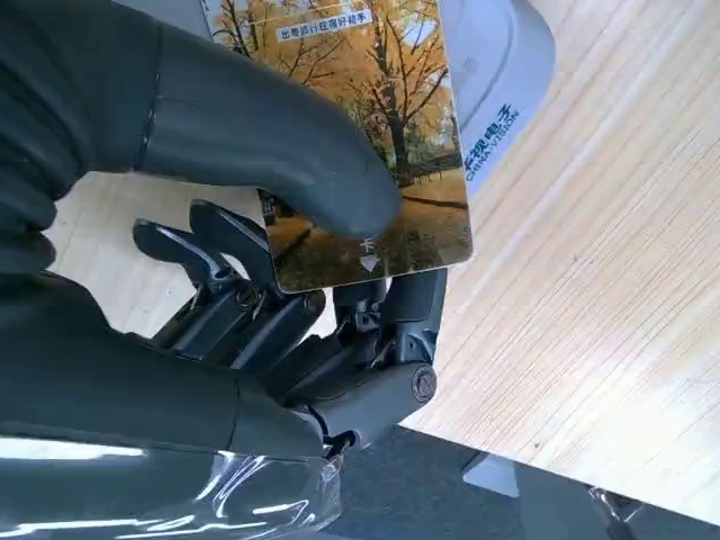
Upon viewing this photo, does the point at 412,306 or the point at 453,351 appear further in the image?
the point at 453,351

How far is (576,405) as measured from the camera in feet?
0.863

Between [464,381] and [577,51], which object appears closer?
[577,51]

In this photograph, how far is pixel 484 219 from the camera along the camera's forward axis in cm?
18.3

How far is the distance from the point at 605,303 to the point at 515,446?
104 millimetres

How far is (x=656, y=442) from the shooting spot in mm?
300

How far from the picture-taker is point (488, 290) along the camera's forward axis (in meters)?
0.203

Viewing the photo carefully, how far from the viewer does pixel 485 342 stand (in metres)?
0.221

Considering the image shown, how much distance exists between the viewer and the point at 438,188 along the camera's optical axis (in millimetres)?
117

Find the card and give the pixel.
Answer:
(362, 134)

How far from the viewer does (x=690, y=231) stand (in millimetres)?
205

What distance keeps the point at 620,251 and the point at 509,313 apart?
0.055m

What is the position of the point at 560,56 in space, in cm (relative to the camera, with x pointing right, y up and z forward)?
(6.5, 6.9, 15.3)

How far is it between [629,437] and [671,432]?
3.2cm

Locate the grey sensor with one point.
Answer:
(498,68)

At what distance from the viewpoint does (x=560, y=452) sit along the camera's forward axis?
0.287 metres

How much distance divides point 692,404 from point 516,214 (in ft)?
0.664

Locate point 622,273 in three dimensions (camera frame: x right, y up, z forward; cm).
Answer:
(11.9, -0.2, 21.2)

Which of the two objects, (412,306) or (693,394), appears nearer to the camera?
(412,306)
